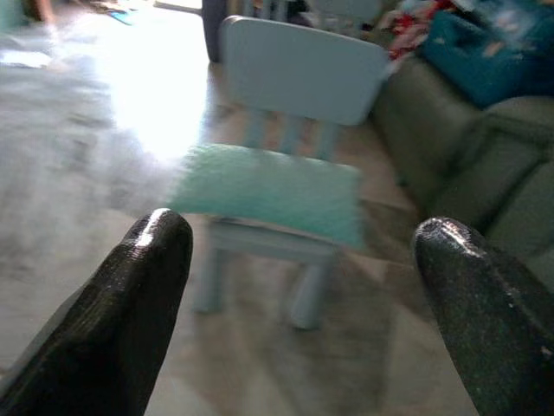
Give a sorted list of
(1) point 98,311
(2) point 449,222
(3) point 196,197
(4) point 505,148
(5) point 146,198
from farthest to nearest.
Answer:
(5) point 146,198 → (4) point 505,148 → (3) point 196,197 → (2) point 449,222 → (1) point 98,311

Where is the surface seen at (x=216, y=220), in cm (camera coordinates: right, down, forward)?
(-13.7, 2.3, 76.6)

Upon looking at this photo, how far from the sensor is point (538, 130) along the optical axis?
82.2 centimetres

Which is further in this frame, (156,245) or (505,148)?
(505,148)

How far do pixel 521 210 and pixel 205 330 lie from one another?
83.5 centimetres

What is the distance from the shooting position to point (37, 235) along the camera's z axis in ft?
3.277

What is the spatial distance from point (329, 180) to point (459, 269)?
2.467 feet

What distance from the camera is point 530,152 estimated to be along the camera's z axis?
0.852m

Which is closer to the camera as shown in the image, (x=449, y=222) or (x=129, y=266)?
(x=129, y=266)

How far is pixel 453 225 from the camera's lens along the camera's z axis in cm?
9.2

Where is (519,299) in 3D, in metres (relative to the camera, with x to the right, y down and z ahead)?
(0.044, 0.016, 0.064)

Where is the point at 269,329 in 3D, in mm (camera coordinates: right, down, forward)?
(-27, 309, 913)

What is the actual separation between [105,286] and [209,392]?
847 millimetres

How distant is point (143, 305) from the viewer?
0.069 m

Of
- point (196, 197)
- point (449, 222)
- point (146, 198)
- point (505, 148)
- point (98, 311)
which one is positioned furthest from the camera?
point (146, 198)

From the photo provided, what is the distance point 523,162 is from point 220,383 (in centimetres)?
90.5

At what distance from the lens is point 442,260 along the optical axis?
0.087 m

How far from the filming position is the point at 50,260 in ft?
3.098

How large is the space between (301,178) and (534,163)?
0.566 metres

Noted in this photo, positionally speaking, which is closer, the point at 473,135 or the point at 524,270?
the point at 524,270

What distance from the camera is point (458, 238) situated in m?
0.086

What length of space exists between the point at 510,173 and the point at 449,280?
99.1 centimetres

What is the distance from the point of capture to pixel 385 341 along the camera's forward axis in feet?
3.093
